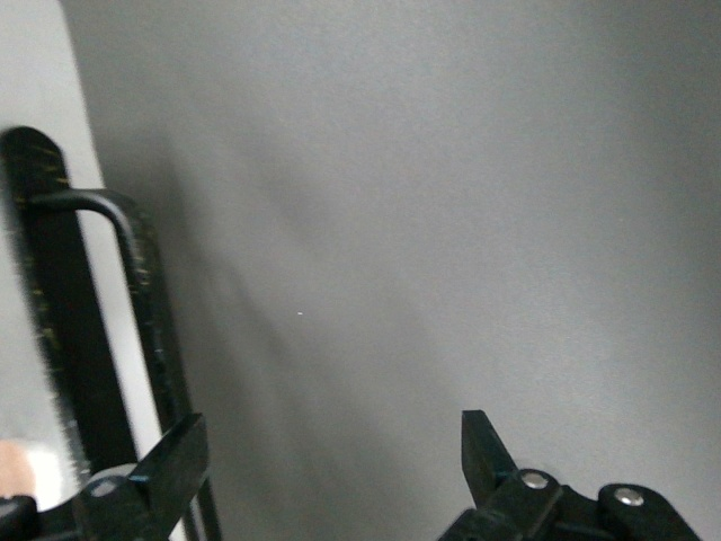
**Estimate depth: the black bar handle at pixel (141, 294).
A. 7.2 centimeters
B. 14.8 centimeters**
B.

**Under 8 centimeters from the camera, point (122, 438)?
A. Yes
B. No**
B.

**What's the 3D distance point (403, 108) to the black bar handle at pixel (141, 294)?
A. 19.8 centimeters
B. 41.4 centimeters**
A.

